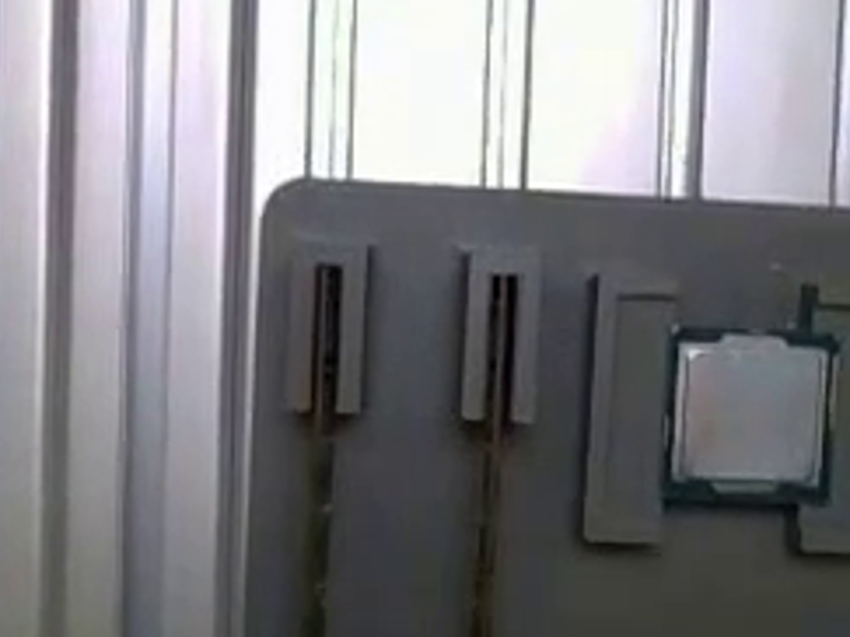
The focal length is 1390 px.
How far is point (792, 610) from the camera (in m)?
0.308
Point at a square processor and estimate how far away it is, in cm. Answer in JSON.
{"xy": [746, 411], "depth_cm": 29.4}
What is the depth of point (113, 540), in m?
0.312
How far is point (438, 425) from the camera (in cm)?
30.2
